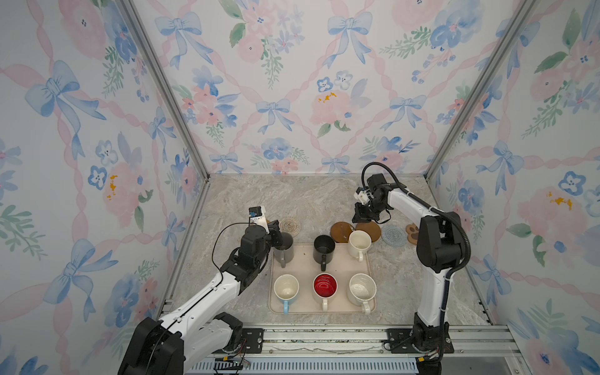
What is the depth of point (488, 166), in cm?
87.3
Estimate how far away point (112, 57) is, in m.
0.660
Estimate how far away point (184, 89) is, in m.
0.916
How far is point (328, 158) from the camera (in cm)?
118.8
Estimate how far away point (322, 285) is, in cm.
85.6
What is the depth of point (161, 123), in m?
0.896
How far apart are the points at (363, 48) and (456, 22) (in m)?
0.295
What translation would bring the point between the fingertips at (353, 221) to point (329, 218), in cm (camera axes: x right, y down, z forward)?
-9.4, -0.6, 7.9
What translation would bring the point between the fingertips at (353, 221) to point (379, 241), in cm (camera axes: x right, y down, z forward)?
11.3, 8.7, 0.5
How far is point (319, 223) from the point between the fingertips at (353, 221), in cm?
15.5
